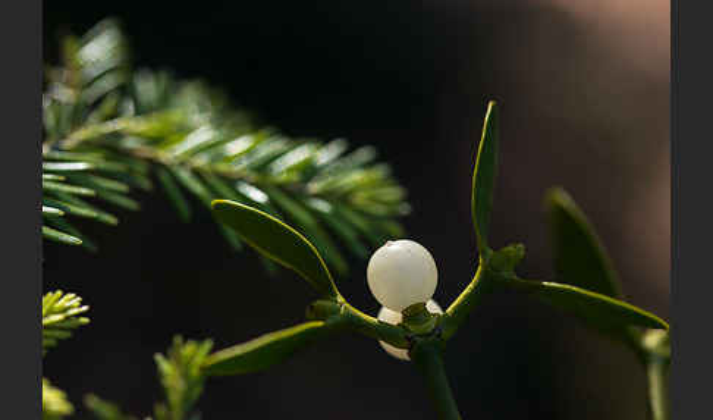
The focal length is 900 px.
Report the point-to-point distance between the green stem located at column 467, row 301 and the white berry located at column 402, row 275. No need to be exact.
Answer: About 9mm
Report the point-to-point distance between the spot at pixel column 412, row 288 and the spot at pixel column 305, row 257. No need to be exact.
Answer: About 14mm
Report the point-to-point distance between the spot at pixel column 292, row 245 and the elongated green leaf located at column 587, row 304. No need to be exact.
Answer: About 37mm
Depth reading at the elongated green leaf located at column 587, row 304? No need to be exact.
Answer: About 109mm
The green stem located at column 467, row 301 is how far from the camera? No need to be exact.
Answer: About 109mm
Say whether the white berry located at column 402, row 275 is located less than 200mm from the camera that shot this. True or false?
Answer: True
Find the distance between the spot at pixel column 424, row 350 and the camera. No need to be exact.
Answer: About 106mm
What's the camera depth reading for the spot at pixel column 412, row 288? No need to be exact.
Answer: About 110mm
